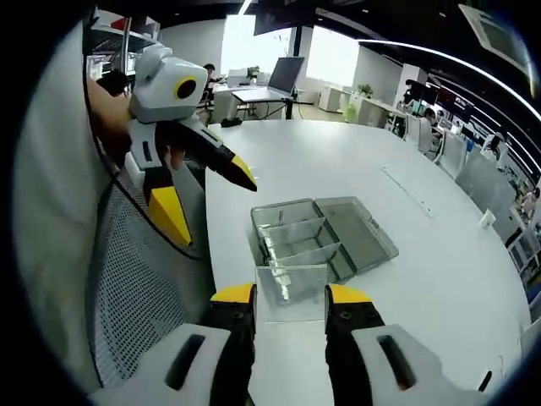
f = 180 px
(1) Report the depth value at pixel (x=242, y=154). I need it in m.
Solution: ~0.524 m
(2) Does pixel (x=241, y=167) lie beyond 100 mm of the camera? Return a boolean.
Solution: true
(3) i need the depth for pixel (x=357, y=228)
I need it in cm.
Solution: ~32.1 cm
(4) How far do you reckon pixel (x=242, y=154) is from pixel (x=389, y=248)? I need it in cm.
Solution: ~46.9 cm
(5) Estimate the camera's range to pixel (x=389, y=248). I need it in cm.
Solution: ~28.7 cm
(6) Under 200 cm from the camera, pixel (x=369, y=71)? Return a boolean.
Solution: false
